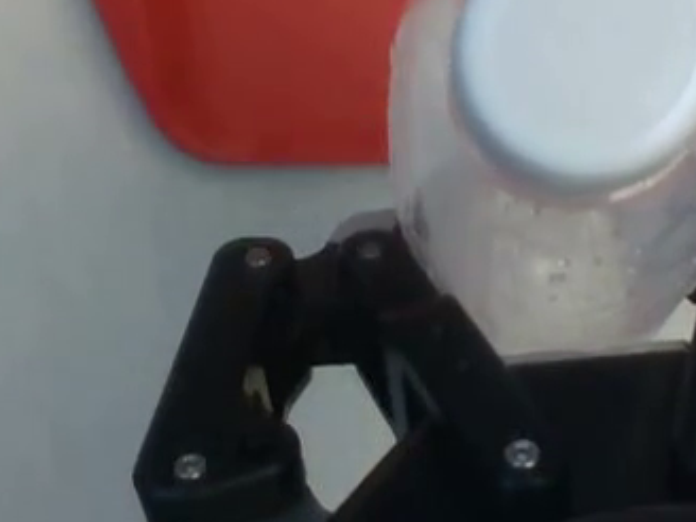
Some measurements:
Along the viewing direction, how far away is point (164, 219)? 44.6 cm.
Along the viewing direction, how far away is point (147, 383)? 46.4 cm.
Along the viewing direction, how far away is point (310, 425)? 46.6 cm.
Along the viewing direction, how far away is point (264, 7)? 42.1 cm.
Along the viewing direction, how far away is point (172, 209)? 44.5 cm.
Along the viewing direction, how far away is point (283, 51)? 42.6 cm.
